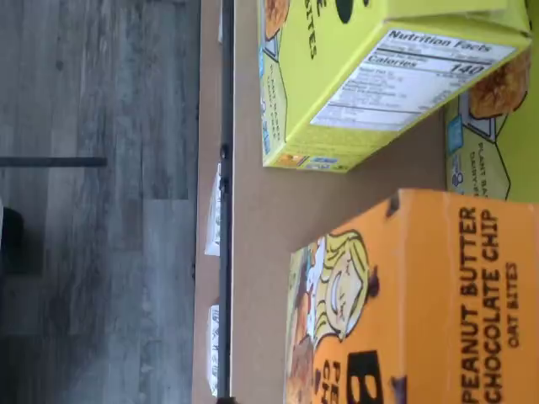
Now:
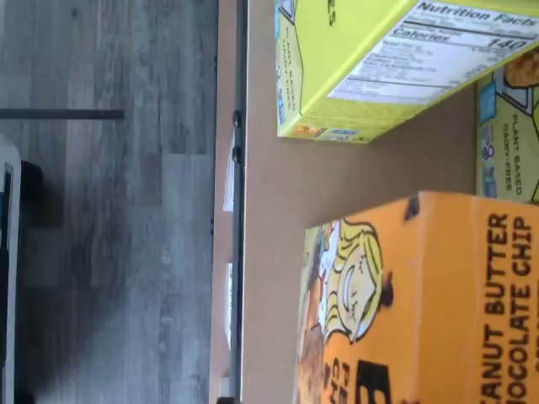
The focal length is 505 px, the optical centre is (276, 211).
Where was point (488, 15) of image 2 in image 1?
[449, 42]
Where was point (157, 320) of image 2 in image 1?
[137, 368]
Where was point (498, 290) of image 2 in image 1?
[471, 274]
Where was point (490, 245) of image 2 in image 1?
[462, 234]
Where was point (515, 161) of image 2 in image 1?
[482, 185]
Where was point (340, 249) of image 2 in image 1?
[327, 261]
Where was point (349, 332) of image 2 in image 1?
[338, 332]
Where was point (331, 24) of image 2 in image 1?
[312, 57]
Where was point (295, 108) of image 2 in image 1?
[279, 138]
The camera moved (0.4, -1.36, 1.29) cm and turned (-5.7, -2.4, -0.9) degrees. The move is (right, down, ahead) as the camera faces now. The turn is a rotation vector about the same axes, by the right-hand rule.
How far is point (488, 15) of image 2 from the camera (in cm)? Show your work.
Match in image 1: (449, 42)
Lens distortion: small
Without the rotation = (449, 42) rotated by (5.7, 2.4, 0.9) degrees = (484, -16)
Disparity in y = -16 - 15 = -31 px
Pixels from centre = -16 - 211 = -227 px
Depth = (focal length × move down - pixels from centre × move ahead) / disparity = (505 × (-1.36) - (-227) × 1.29) / (-31) = (-686.8 - (-292.83)) / (-31) = -393.97 / (-31) = 12.7 cm
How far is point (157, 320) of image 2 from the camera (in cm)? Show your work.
Match in image 1: (137, 368)
Lens distortion: small
Without the rotation = (137, 368) rotated by (5.7, 2.4, 0.9) degrees = (161, 311)
Disparity in y = 311 - 320 = -9 px, too small to triangulate
Estimated depth ≈ 93.1 cm
